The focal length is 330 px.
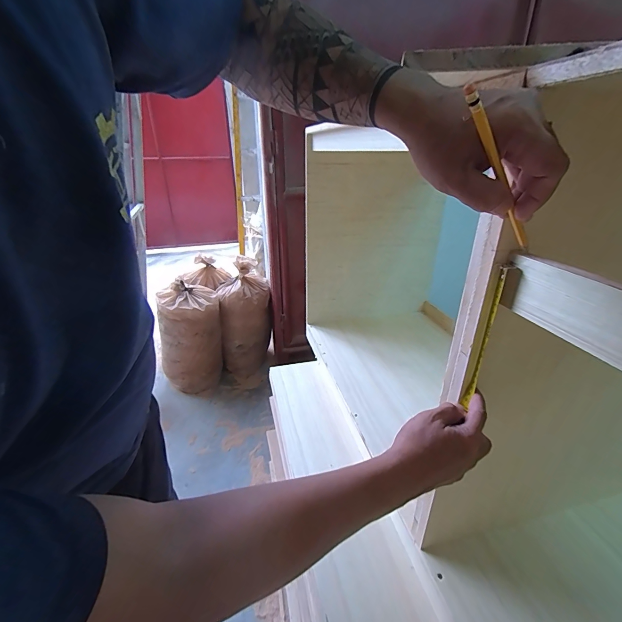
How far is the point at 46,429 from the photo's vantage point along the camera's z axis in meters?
0.258

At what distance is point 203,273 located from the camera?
72.99 inches

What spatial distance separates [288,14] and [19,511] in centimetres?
43.6

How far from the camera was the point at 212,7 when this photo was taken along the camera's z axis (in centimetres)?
28.9

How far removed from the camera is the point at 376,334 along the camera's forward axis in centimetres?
130.7

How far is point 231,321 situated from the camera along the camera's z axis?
5.575 feet

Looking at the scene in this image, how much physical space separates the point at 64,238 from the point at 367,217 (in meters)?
1.119

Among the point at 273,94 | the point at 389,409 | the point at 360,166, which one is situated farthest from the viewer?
the point at 360,166

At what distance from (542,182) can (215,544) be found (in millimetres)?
365

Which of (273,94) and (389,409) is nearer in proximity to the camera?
(273,94)

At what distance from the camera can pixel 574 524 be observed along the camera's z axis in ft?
2.015

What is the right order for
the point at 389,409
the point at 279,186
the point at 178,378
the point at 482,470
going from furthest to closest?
the point at 178,378
the point at 279,186
the point at 389,409
the point at 482,470

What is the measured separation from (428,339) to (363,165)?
0.683m

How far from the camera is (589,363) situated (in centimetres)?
67.6

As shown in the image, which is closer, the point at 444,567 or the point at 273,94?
the point at 273,94

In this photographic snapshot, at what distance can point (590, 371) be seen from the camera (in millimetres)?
675

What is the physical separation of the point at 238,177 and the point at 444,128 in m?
2.168

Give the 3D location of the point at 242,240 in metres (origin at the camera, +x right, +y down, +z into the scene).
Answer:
(-0.473, -0.492, 2.259)

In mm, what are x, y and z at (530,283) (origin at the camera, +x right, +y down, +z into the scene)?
(231, -29, 342)

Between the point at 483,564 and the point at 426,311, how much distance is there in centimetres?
97.0

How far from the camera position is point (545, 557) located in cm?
56.8

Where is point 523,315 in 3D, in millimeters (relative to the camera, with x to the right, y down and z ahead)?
(230, 4, 351)

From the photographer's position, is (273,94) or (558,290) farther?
(273,94)
